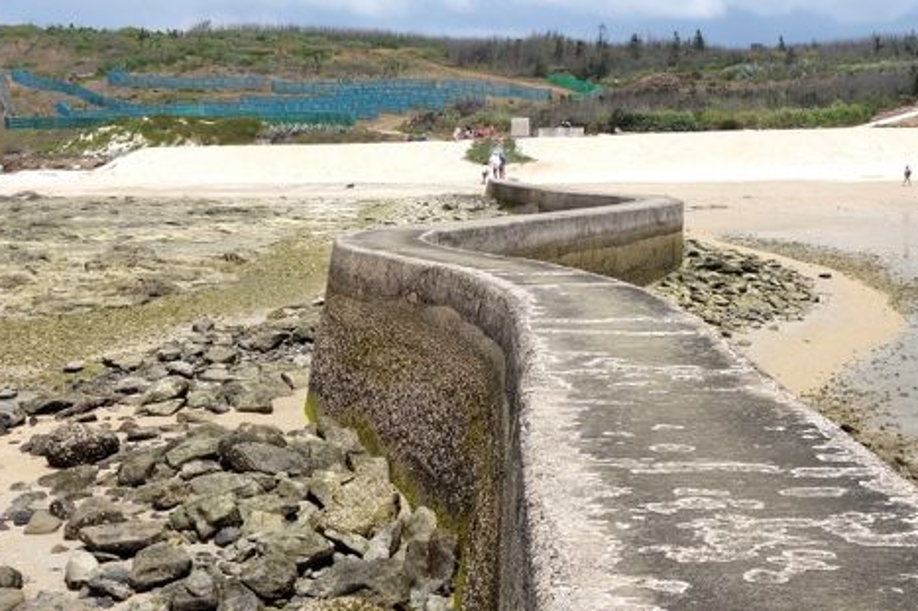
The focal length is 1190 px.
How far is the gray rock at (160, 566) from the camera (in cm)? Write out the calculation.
Edge pixels: (129, 578), (191, 556)
True size ≈ 35.0 cm
Size in the image = √((191 − 129)² + (578 − 556)²) = 66 px
Depth = focal length × true size / size in the image = 1190 × 35.0 / 66 = 631.1 cm
